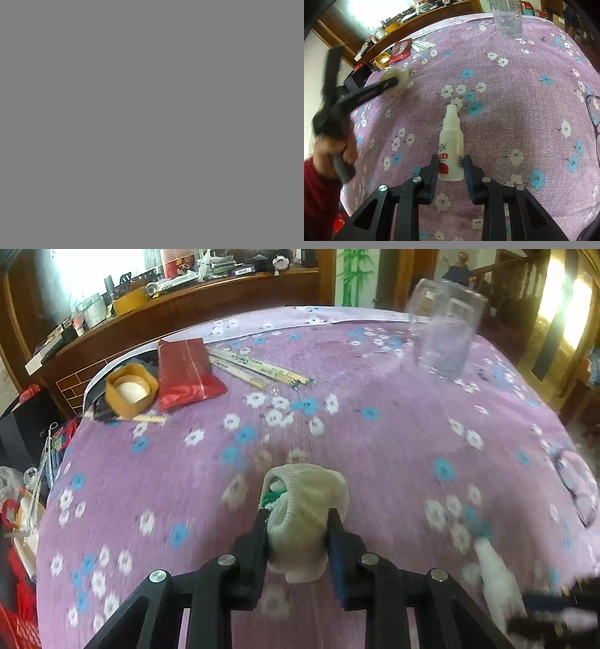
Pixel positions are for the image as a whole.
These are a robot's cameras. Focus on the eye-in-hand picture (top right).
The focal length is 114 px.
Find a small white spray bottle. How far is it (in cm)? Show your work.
Position in the image: (452, 141)
Endpoints: (439, 142), (463, 143)
Apparent size = sqrt((463 - 439)**2 + (143 - 142)**2) = 24 px
True size ~ 2.7 cm
Depth = focal length * true size / apparent size = 114 * 2.7 / 24 = 12.8 cm
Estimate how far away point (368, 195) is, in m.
0.179
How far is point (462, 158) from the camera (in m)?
0.113
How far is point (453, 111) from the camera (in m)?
0.140
